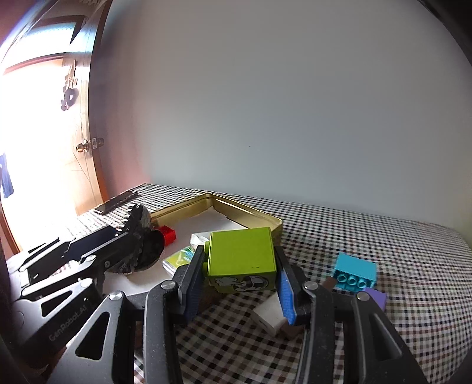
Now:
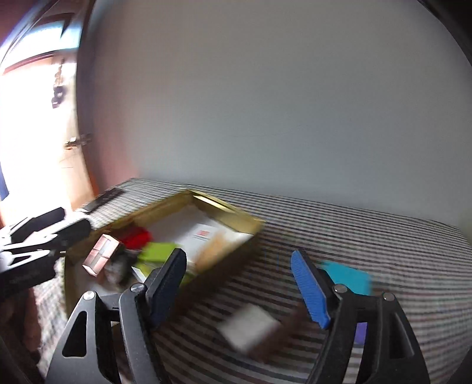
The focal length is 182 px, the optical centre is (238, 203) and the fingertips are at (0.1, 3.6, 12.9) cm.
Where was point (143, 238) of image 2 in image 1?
[167, 237]
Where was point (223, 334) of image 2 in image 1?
[258, 316]
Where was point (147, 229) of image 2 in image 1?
[171, 228]
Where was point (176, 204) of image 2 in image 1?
[197, 206]
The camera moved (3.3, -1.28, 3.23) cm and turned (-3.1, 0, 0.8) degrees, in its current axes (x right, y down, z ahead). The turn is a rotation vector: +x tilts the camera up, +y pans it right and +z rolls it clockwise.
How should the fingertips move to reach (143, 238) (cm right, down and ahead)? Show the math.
Match in image 1: (167, 237)
Lens distortion: too large to triangulate
Depth: about 25.3 cm
Right of the camera: about -14.8 cm
Down from the camera: about 5.6 cm
From the fingertips = (right, down, depth) - fingertips = (-14.8, 5.6, 25.3) - (0.1, 3.6, 12.9) = (-14.9, 2.0, 12.4) cm
Would the fingertips close on that exact spot? no
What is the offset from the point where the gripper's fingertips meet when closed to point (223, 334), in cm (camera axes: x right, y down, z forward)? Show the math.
Match in image 1: (258, 316)
Lens distortion: too large to triangulate
Depth: about 13.8 cm
Right of the camera: about -1.4 cm
Down from the camera: about 12.4 cm
From the fingertips = (right, down, depth) - fingertips = (-1.4, 12.4, 13.8) - (0.1, 3.6, 12.9) = (-1.5, 8.8, 0.9) cm
Would the fingertips close on that exact spot? no
